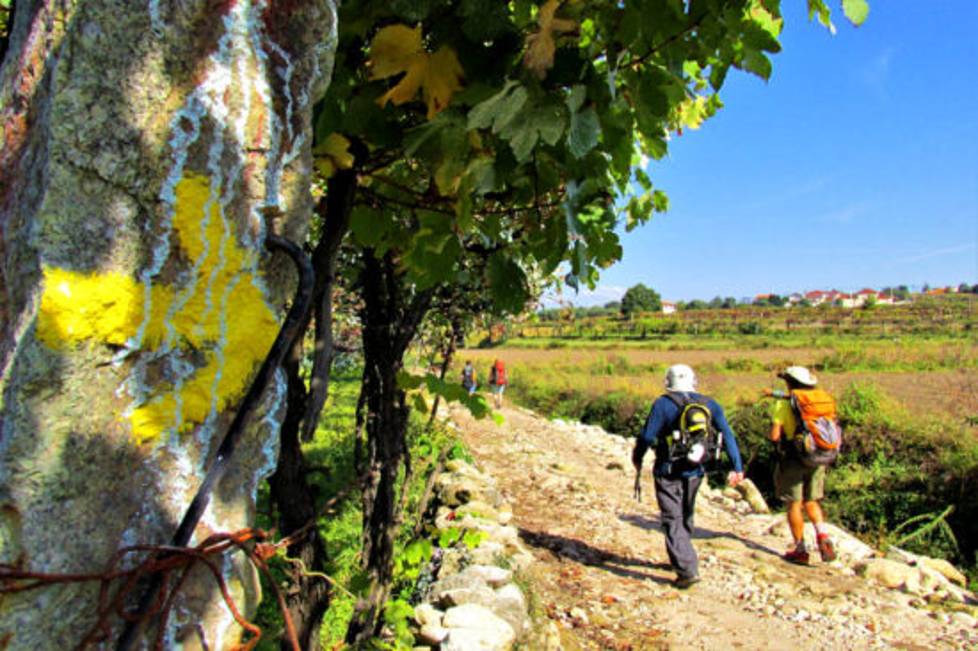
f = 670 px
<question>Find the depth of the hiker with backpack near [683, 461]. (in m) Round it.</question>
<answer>Roughly 4.67 metres.</answer>
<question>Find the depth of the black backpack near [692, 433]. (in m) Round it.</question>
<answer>Roughly 4.63 metres.</answer>
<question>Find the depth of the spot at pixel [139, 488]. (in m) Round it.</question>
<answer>Roughly 1.41 metres.</answer>
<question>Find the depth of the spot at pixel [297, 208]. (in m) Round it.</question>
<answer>Roughly 1.57 metres.</answer>
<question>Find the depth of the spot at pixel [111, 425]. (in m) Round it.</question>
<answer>Roughly 1.40 metres.</answer>
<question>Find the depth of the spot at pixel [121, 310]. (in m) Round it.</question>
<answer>Roughly 1.41 metres.</answer>
